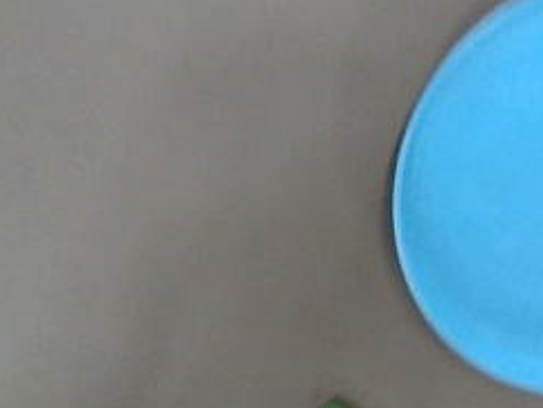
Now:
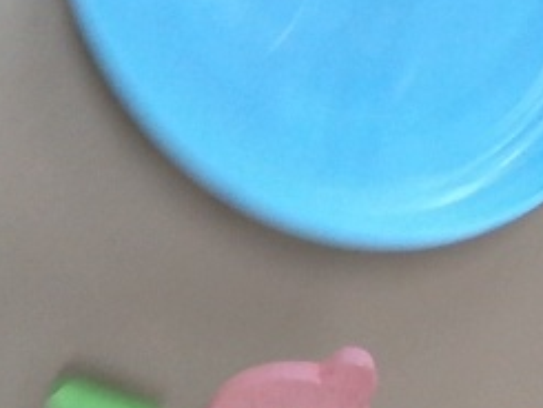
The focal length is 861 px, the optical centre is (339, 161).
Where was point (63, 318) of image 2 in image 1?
[340, 372]
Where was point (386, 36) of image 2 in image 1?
out of view
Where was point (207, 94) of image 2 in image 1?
[451, 273]
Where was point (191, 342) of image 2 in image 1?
[406, 401]
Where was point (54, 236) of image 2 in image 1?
[346, 329]
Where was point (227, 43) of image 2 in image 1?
[471, 244]
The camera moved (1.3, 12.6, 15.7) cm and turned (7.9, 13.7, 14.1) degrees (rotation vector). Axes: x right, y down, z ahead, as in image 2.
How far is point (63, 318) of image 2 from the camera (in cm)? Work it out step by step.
In image 1: (340, 372)
Lens distortion: small
Without the rotation = (340, 372) rotated by (-7.9, -13.7, -14.1) degrees = (198, 528)
Parallax in y = 528 - 318 = 210 px
Pixels from centre = 528 - 161 = 367 px
Depth = (focal length * move down - pixels from centre * move ahead) / parallax = (861 * 12.6 - 367 * 15.7) / 210 = (10848.6 - 5761.9) / 210 = 5086.7 / 210 = 24.2 cm
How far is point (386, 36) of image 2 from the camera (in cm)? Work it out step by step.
In image 1: out of view, so can't triangulate
Depth by eye: about 26.8 cm
